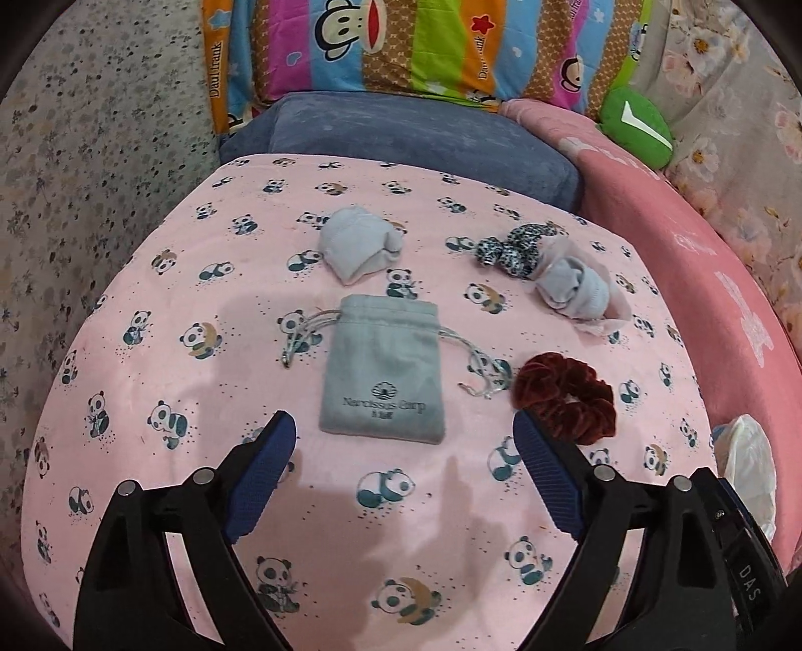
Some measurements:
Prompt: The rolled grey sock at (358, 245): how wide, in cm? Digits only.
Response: 5.7

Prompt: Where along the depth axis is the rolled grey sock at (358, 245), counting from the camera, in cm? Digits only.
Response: 22.4

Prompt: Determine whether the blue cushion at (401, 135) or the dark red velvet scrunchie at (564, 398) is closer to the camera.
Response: dark red velvet scrunchie

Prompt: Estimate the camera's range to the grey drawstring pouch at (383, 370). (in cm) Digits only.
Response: 19.0

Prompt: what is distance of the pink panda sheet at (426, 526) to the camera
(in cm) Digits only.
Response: 14.7

